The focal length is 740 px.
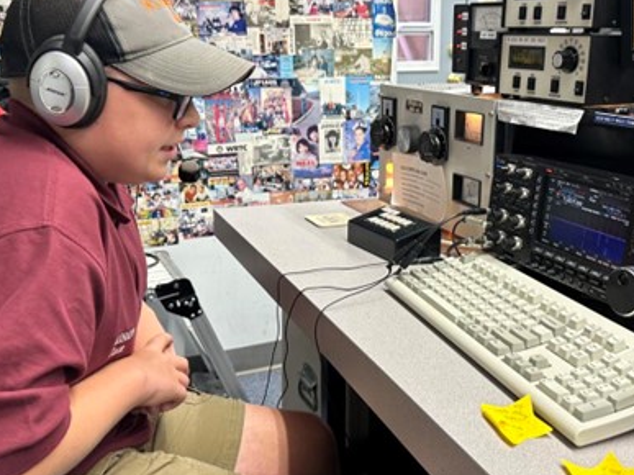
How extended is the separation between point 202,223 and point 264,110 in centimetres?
42

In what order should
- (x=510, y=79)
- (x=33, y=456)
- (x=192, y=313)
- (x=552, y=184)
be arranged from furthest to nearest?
(x=192, y=313), (x=510, y=79), (x=552, y=184), (x=33, y=456)

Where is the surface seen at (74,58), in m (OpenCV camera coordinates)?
(-0.26, -0.19, 0.81)

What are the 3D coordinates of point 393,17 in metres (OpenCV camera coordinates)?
(0.27, -0.76, 2.52)

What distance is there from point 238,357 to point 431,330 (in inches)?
65.2

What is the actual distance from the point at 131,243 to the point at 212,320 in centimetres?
156

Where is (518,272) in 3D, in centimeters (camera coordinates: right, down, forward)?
(32, 6, 115)

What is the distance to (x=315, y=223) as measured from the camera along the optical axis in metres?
1.65

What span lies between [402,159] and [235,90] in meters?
0.91

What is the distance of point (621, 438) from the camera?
777 mm

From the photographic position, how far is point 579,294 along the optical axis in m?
1.15

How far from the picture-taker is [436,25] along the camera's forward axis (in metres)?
3.11

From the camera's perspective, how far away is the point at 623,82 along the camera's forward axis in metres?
1.26

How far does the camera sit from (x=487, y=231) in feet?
4.21

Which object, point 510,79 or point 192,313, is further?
point 192,313

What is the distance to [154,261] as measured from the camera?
2.25m

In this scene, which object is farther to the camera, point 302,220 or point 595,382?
point 302,220

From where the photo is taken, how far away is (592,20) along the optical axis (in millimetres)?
1237

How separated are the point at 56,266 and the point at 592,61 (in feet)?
3.06

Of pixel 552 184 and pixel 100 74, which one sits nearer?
pixel 100 74

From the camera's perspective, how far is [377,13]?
8.20ft

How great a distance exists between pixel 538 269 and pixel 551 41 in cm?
44

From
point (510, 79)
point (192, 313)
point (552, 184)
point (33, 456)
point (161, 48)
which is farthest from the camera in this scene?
point (192, 313)
